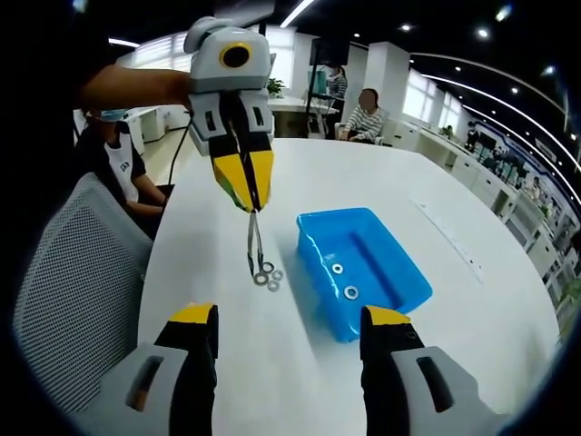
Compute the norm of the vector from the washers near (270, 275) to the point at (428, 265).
Close to 27.2cm.
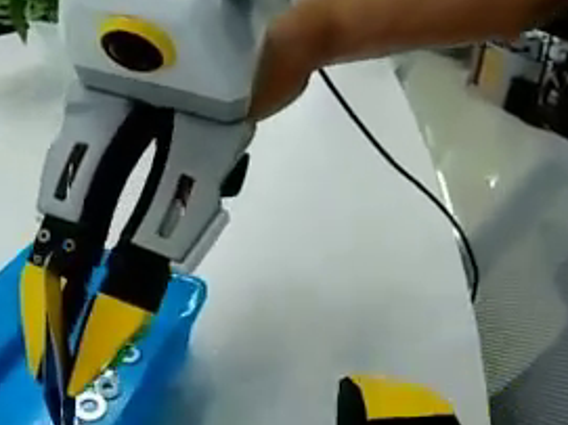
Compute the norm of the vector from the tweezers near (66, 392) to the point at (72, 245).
Close to 6.2cm.
